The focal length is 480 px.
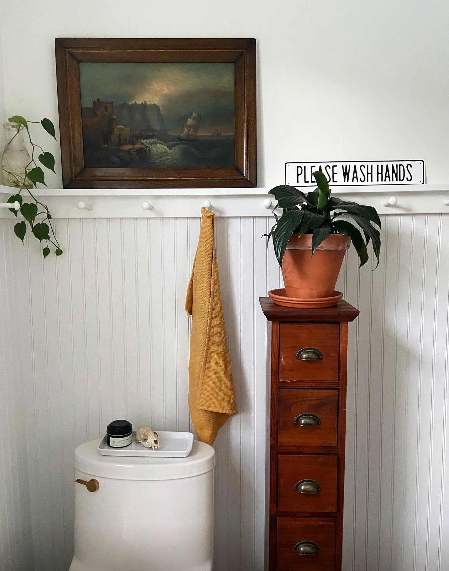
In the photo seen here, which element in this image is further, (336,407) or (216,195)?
(216,195)

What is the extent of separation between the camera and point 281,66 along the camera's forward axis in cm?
142

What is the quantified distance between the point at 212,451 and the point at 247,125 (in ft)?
3.11

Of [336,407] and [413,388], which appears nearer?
[336,407]

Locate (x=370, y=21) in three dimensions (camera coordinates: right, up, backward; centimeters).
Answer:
(43, 78, -140)

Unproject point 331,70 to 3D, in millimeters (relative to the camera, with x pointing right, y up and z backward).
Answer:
(319, 639, -1419)

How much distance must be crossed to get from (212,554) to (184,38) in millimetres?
1472

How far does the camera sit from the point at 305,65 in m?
1.42

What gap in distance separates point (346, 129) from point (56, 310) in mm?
1048

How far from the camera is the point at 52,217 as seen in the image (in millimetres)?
1438

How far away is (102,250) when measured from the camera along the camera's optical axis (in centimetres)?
147

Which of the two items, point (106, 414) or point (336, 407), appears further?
point (106, 414)

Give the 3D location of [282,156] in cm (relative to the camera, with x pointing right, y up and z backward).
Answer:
(18, 39, -144)

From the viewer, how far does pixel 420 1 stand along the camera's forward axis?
55.1 inches

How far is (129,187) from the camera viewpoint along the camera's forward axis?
1.44m

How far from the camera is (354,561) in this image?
1.53 meters

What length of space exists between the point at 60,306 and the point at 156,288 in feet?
1.00

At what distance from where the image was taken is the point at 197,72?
4.64 feet

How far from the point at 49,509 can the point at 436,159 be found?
1640mm

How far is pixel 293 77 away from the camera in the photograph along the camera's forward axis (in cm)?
142

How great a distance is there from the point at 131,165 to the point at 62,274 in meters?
0.40
